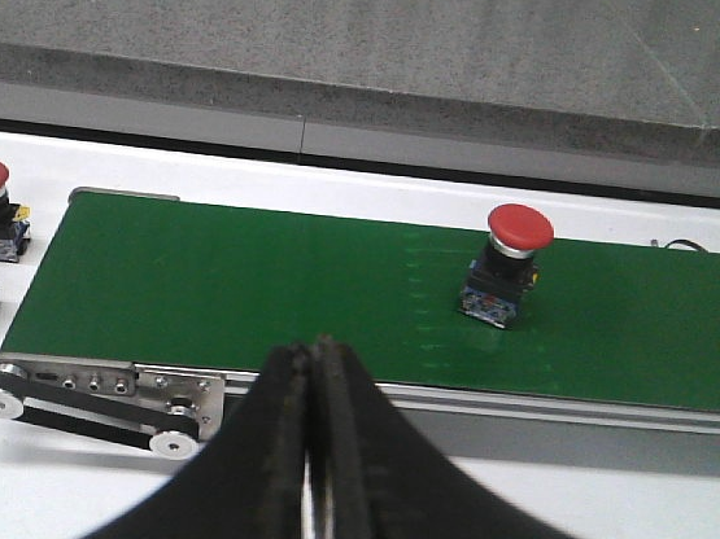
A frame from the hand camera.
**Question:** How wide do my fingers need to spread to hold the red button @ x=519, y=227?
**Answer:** Looks like 3.8 centimetres.

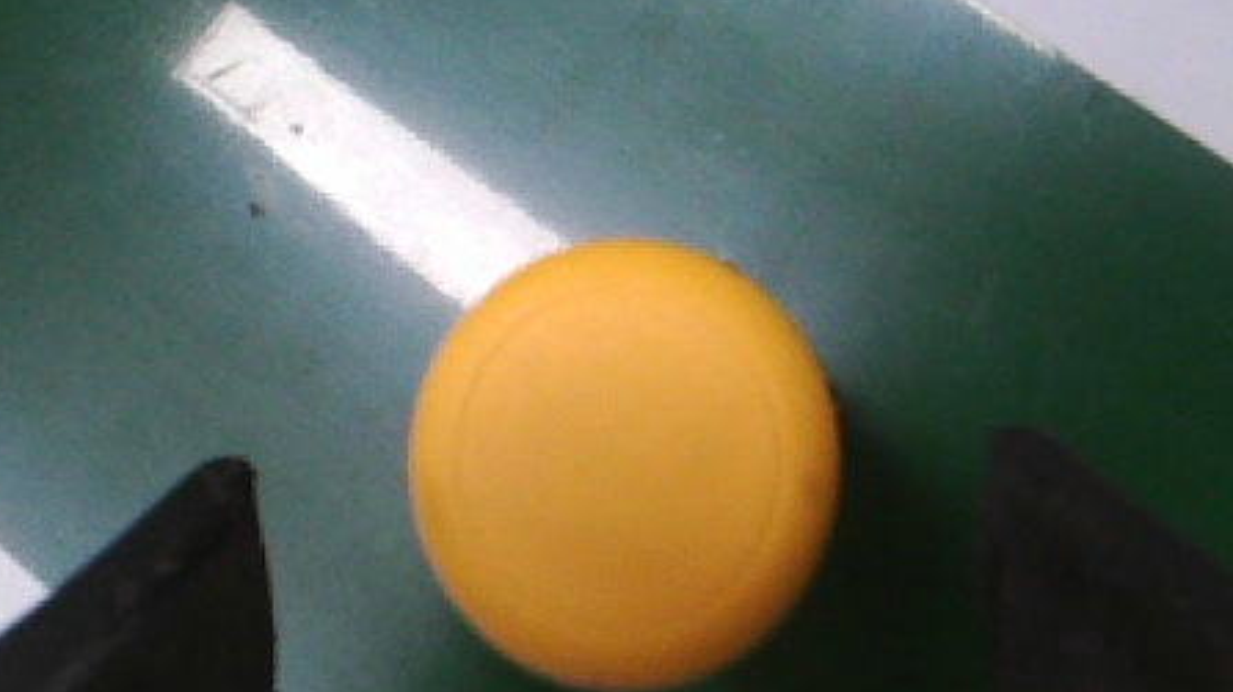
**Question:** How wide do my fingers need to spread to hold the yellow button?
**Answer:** Looks like 4.0 centimetres.

